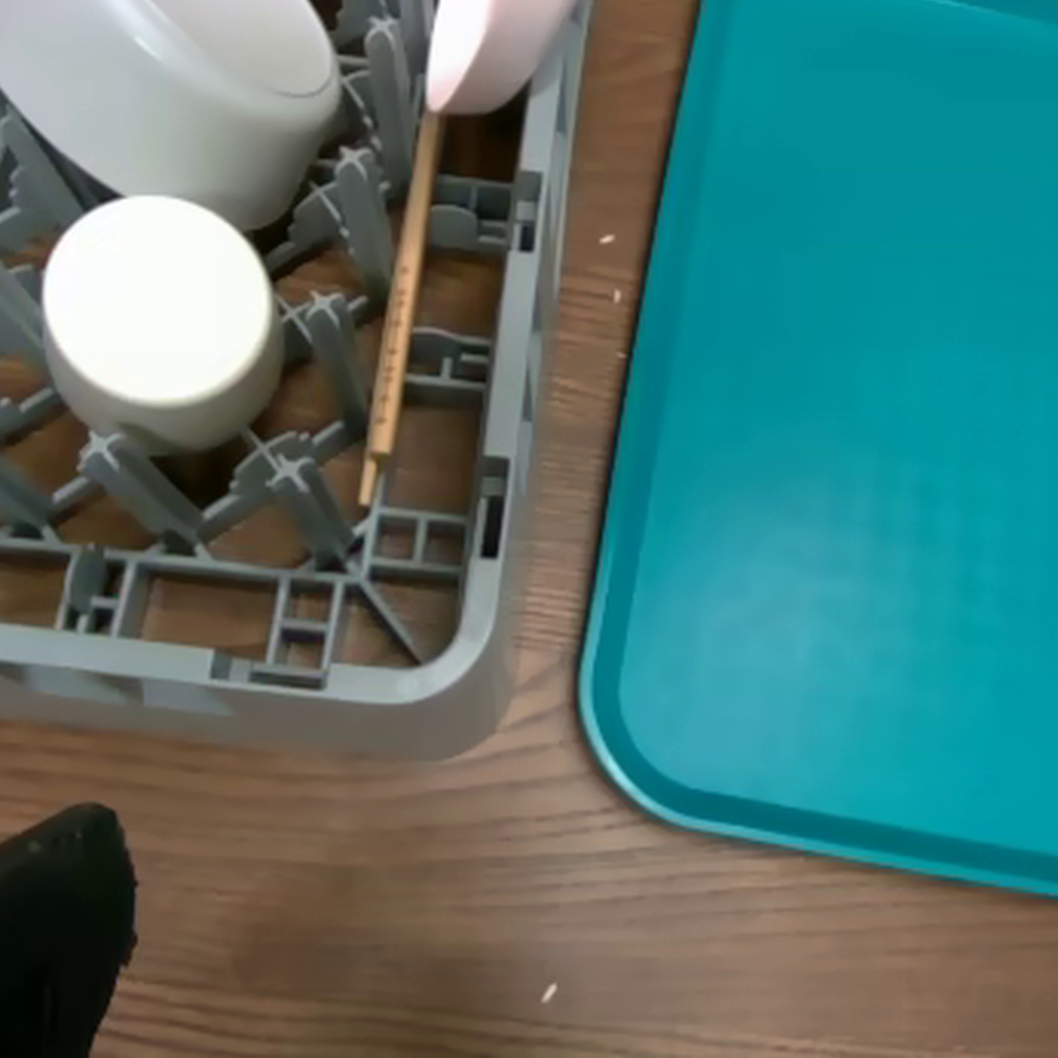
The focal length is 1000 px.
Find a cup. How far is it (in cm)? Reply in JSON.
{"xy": [157, 59], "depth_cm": 28.0}
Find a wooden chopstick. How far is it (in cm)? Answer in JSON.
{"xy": [386, 402], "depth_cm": 34.2}
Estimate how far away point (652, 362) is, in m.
0.395
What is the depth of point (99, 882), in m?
0.090
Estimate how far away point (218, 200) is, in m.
0.317
